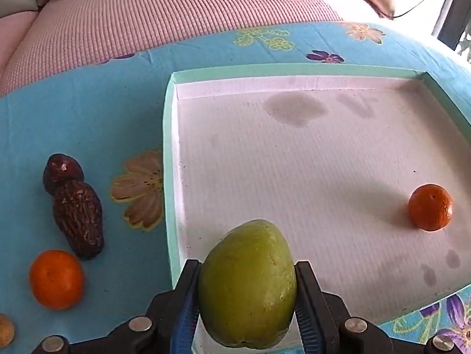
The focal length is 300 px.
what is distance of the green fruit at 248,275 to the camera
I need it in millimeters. About 97 mm
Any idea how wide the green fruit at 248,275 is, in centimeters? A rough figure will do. About 4 cm
